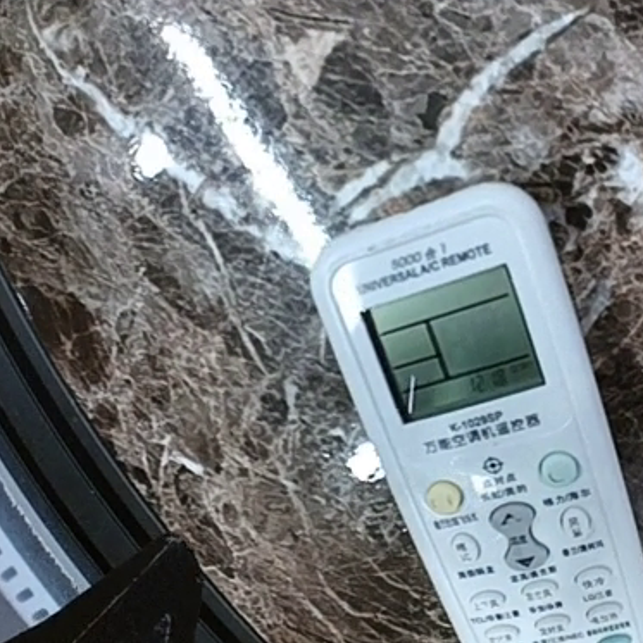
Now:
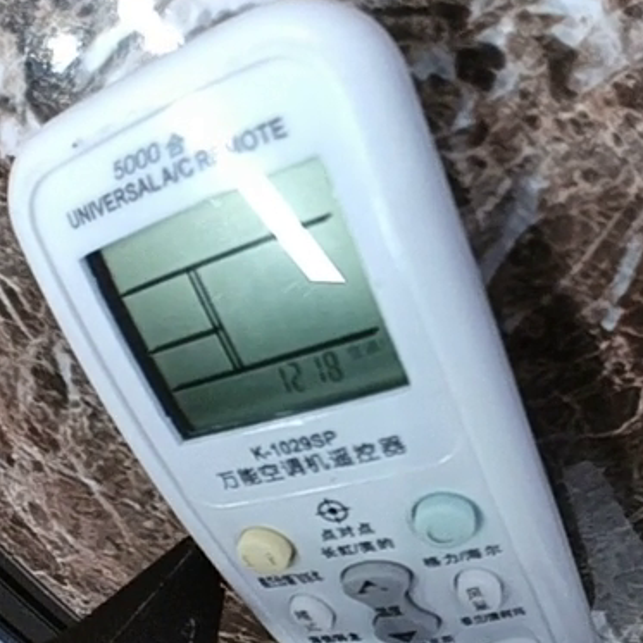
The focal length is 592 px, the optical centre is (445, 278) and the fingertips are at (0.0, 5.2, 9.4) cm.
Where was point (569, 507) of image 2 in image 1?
[631, 493]
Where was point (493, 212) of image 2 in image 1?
[585, 299]
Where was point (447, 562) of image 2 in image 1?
[557, 502]
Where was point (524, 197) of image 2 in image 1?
[603, 290]
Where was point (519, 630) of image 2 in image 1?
[599, 560]
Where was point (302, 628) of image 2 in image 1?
[458, 559]
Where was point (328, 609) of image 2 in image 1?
[477, 544]
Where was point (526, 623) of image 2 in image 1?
[604, 554]
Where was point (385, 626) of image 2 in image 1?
[514, 553]
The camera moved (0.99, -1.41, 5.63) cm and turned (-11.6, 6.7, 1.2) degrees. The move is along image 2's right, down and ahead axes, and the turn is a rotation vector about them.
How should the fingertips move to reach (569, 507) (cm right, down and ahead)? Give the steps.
Same point in image 1: (631, 493)
Lens distortion: large, but it has little effect on this depth
Without the rotation = (631, 493) rotated by (11.6, -6.7, -1.2) degrees = (553, 358)
Shift in y = 358 - 507 = -149 px
Pixels from centre = 358 - 278 = 80 px
Depth = (focal length × move down - pixels from centre × move ahead) / shift = (592 × (-1.41) - 80 × 5.63) / (-149) = (-834.72 - 450.4) / (-149) = -1285.12 / (-149) = 8.6 cm
Right of the camera ≈ 1.9 cm
Down from the camera ≈ 3.6 cm
Offset = (right, down, depth) - fingertips = (1.9, 3.6, 8.6) - (0.0, 5.2, 9.4) = (1.9, -1.6, -0.8) cm
Would the fingertips close on that exact spot? maybe
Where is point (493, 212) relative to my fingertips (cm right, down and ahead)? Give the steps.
Same point in image 1: (585, 299)
Lens distortion: small
Without the rotation = (585, 299) rotated by (11.6, -6.7, -1.2) degrees = (514, 177)
Shift in y = 177 - 212 = -35 px
Pixels from centre = 177 - 278 = -101 px
Depth = (focal length × move down - pixels from centre × move ahead) / shift = (592 × (-1.41) - (-101) × 5.63) / (-35) = (-834.72 - (-568.63)) / (-35) = -266.09 / (-35) = 7.6 cm
Right of the camera = (x - centre x) × depth / focal length = (493 - 445) × 7.6 / 592 = 0.6 cm
Down from the camera = (y - centre y) × depth / focal length = (212 - 278) × 7.6 / 592 = -0.8 cm
Offset = (right, down, depth) - fingertips = (0.6, -0.8, 7.6) - (0.0, 5.2, 9.4) = (0.6, -6.0, -1.8) cm
Would the fingertips close on that exact spot? no
